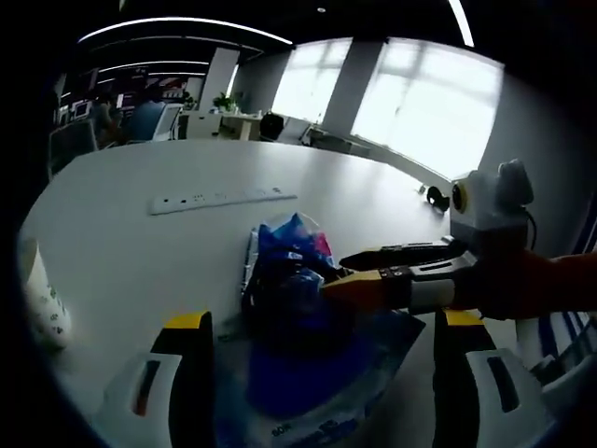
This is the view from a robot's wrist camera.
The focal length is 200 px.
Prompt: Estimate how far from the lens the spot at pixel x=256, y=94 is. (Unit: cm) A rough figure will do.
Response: 404 cm

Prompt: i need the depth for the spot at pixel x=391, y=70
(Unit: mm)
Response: 1926 mm

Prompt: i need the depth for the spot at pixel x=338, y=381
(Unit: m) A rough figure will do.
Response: 0.12 m

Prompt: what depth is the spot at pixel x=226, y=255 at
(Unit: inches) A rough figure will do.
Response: 8 in

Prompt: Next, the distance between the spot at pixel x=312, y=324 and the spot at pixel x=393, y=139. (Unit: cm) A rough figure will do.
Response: 263 cm

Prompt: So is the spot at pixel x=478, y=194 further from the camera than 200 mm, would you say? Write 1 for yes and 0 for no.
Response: 0

